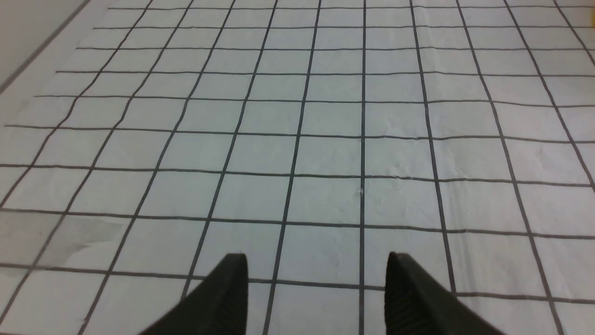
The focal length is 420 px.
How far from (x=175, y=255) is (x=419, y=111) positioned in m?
0.21

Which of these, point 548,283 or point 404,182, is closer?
point 548,283

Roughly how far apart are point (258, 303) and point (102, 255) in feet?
0.33

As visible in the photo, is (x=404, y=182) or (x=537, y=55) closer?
(x=404, y=182)

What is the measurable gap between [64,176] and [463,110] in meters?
0.30

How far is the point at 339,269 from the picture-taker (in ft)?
0.78

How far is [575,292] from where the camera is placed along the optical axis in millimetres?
221

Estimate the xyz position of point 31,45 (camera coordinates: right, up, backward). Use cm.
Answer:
(-26.8, 12.7, -42.0)

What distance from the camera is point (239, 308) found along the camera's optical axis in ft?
0.35

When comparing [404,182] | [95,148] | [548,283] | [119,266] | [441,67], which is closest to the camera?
[548,283]

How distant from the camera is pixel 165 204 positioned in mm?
278

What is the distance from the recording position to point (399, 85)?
0.35 m

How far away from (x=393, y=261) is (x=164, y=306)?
0.16 metres

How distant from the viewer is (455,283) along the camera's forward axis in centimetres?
22.9

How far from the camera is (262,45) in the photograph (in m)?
0.40

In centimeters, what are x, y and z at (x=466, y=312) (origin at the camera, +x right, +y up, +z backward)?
(3.3, -2.8, -8.4)

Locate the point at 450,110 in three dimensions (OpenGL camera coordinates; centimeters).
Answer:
(11.6, 4.8, -32.5)

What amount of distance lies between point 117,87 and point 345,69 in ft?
0.66

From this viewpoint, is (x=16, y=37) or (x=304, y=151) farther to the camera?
(x=16, y=37)

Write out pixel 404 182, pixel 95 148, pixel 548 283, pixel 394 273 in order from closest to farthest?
pixel 394 273
pixel 548 283
pixel 404 182
pixel 95 148

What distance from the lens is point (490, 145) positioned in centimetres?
29.8

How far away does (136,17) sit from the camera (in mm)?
455

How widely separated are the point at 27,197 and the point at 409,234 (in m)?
0.26
